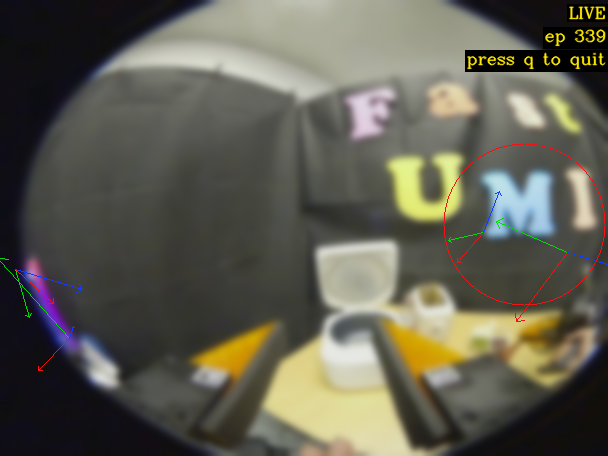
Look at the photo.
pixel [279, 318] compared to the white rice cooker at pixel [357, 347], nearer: The white rice cooker at pixel [357, 347].
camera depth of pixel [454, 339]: 49.6 centimetres.
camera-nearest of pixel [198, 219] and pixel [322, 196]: Pixel [198, 219].
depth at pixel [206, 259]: 79.0 centimetres.
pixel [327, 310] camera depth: 116.1 centimetres.
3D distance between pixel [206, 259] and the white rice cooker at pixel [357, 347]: 67.9 centimetres.
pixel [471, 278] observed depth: 67.4 centimetres.
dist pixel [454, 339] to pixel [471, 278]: 34.7 centimetres.
